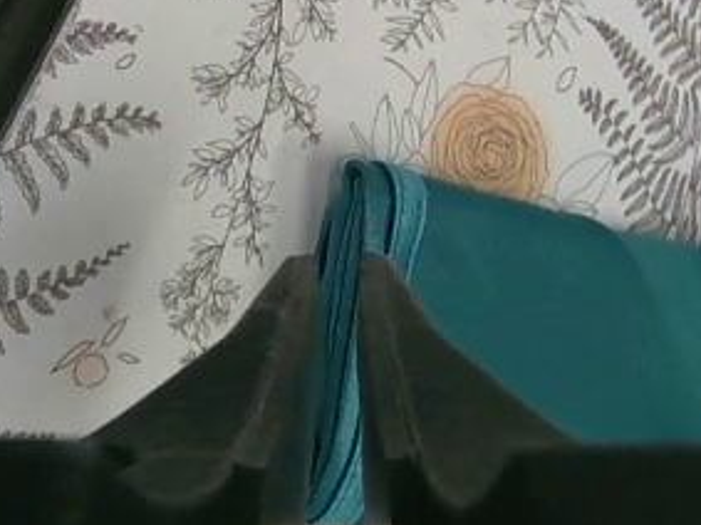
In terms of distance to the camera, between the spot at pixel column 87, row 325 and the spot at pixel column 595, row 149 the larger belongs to the spot at pixel column 595, row 149.
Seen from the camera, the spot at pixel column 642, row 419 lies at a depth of 10.2 inches.
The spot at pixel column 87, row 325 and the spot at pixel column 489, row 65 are 4.9 inches apart.
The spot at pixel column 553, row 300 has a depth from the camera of 9.6 inches.
